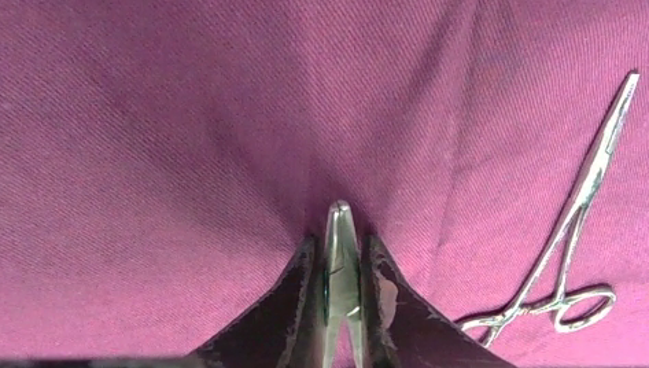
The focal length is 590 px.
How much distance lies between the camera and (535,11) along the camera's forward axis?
4.39 inches

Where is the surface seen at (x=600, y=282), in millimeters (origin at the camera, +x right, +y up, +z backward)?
(99, -35, -208)

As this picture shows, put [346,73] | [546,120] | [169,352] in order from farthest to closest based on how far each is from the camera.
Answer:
1. [169,352]
2. [546,120]
3. [346,73]

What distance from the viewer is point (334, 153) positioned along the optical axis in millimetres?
125

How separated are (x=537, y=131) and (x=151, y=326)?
0.349 ft

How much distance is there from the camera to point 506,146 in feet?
0.452

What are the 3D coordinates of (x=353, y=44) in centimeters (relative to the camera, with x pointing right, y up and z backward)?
(0.5, 2.5, -10.6)

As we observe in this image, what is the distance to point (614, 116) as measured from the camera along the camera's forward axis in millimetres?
141

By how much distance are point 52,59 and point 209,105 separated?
1.03 inches

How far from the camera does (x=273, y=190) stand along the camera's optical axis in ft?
0.420

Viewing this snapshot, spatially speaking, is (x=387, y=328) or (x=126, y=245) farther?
(x=126, y=245)

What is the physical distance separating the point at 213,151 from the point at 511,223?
3.51 inches

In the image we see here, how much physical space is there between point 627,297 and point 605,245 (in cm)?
4.9

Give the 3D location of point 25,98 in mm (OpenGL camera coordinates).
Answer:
(-48, 14, -97)

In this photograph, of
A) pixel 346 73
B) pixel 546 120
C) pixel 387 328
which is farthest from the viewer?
pixel 546 120

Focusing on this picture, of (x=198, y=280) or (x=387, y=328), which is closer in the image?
(x=387, y=328)

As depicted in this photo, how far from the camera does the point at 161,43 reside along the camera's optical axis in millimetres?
96

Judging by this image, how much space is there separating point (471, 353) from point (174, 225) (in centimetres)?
7.2

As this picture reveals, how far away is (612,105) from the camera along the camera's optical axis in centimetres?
13.9

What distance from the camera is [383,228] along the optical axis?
0.149 metres

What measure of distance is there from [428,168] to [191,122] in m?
0.056

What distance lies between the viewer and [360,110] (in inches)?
4.65
